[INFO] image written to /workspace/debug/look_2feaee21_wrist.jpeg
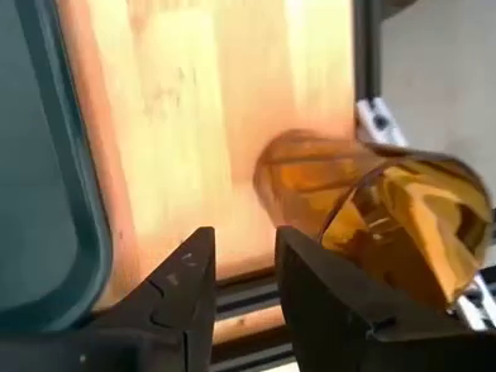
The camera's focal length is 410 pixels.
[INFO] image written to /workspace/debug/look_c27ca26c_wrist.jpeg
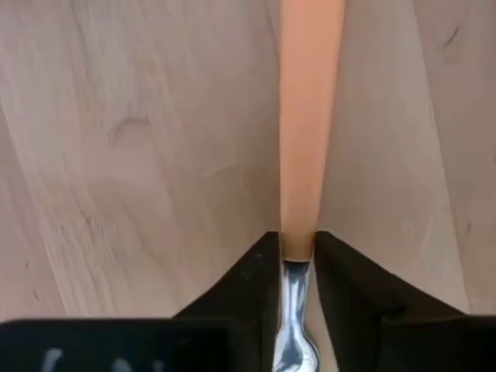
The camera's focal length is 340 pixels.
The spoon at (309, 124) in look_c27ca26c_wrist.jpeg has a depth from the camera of nine centimetres.
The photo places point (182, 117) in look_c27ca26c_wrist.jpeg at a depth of eleven centimetres.
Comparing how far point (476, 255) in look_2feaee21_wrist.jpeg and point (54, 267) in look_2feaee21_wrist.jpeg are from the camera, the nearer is point (476, 255) in look_2feaee21_wrist.jpeg.
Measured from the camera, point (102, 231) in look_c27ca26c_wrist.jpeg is twelve centimetres away.
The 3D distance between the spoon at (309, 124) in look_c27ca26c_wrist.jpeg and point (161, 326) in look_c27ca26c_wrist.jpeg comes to seven centimetres.
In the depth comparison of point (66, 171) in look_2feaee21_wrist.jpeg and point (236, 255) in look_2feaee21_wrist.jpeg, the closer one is point (66, 171) in look_2feaee21_wrist.jpeg.
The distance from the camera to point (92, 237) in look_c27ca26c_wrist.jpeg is twelve centimetres.
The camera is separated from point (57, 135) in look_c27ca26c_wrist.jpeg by twelve centimetres.
